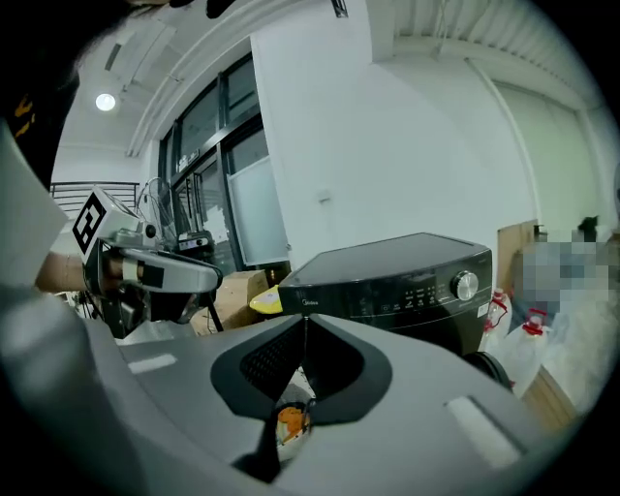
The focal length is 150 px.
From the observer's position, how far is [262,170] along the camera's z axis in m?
1.615

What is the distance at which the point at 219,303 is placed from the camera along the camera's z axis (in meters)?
1.301

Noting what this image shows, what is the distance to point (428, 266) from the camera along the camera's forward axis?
0.268m

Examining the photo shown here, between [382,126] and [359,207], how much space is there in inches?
25.50

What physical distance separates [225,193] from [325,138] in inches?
57.50

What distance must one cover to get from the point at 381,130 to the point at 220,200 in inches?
82.02

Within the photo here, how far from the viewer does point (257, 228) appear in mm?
1740

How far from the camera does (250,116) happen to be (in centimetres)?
146.4

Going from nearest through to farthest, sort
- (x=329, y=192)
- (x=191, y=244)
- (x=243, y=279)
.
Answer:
(x=191, y=244)
(x=329, y=192)
(x=243, y=279)

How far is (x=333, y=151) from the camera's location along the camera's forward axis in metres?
0.990

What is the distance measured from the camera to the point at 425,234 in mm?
581

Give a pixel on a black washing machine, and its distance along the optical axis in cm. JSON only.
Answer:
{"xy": [408, 280], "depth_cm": 28.1}

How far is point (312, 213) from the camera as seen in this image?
44.13 inches

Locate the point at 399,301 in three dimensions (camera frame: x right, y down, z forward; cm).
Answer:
(21.0, 13.4, 29.0)

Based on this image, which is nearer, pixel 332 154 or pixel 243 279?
pixel 332 154

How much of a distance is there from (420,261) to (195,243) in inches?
35.74

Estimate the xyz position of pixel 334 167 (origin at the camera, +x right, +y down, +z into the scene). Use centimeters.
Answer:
(20.0, -56.6, 100.8)

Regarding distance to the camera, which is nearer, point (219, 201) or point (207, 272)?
point (207, 272)
